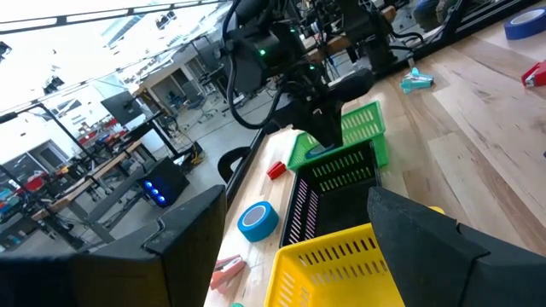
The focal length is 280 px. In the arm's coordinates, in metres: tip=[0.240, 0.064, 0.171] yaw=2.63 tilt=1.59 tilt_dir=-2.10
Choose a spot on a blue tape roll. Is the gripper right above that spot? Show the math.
Blue tape roll: pixel (258, 220)
Where the gripper would land: below the image
Offset right in the image ≈ -0.115 m
Offset up in the image ≈ 0.259 m
Image right, in the arm's axes = (cos(yaw), sin(yaw)) = (cos(2.63), sin(2.63)) = (-0.872, 0.490)
Image up, in the arm's axes = (-sin(yaw), cos(yaw)) = (-0.490, -0.872)
Move = offset right × image right + offset up × image up = -0.115 × (-0.872, 0.490) + 0.259 × (-0.490, -0.872) = (-0.027, -0.282) m
Target = tip + move = (0.240, 0.064) + (-0.027, -0.282) = (0.213, -0.218) m
Distance to move = √((-0.027)² + (-0.282)²) = 0.283 m
Lined up (within 0.02 m)? 0.283 ≥ 0.02, so no
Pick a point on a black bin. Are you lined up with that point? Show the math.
Black bin: pixel (334, 182)
Where the gripper would land: below the image
Offset right in the image ≈ 0.008 m
Offset up in the image ≈ 0.271 m
Image right, in the arm's axes = (cos(yaw), sin(yaw)) = (cos(2.63), sin(2.63)) = (-0.872, 0.490)
Image up, in the arm's axes = (-sin(yaw), cos(yaw)) = (-0.490, -0.872)
Move = offset right × image right + offset up × image up = 0.008 × (-0.872, 0.490) + 0.271 × (-0.490, -0.872) = (-0.140, -0.232) m
Target = tip + move = (0.240, 0.064) + (-0.140, -0.232) = (0.100, -0.168) m
Distance to move = √((-0.140)² + (-0.232)²) = 0.271 m
Lined up (within 0.02 m)? 0.271 ≥ 0.02, so no
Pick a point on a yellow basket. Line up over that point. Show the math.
Yellow basket: pixel (330, 272)
Where the gripper would land: below the image
Offset right in the image ≈ -0.036 m
Offset up in the image ≈ 0.123 m
Image right, in the arm's axes = (cos(yaw), sin(yaw)) = (cos(2.63), sin(2.63)) = (-0.872, 0.490)
Image up, in the arm's axes = (-sin(yaw), cos(yaw)) = (-0.490, -0.872)
Move = offset right × image right + offset up × image up = -0.036 × (-0.872, 0.490) + 0.123 × (-0.490, -0.872) = (-0.029, -0.125) m
Target = tip + move = (0.240, 0.064) + (-0.029, -0.125) = (0.211, -0.061) m
Distance to move = √((-0.029)² + (-0.125)²) = 0.128 m
Lined up before the move (within 0.02 m)? 0.128 ≥ 0.02, so no
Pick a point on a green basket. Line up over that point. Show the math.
Green basket: pixel (363, 124)
Where the gripper would land: below the image
Offset right in the image ≈ 0.094 m
Offset up in the image ≈ 0.357 m
Image right, in the arm's axes = (cos(yaw), sin(yaw)) = (cos(2.63), sin(2.63)) = (-0.872, 0.490)
Image up, in the arm's axes = (-sin(yaw), cos(yaw)) = (-0.490, -0.872)
Move = offset right × image right + offset up × image up = 0.094 × (-0.872, 0.490) + 0.357 × (-0.490, -0.872) = (-0.257, -0.265) m
Target = tip + move = (0.240, 0.064) + (-0.257, -0.265) = (-0.017, -0.201) m
Distance to move = √((-0.257)² + (-0.265)²) = 0.369 m
Lined up before the move (within 0.02 m)? 0.369 ≥ 0.02, so no
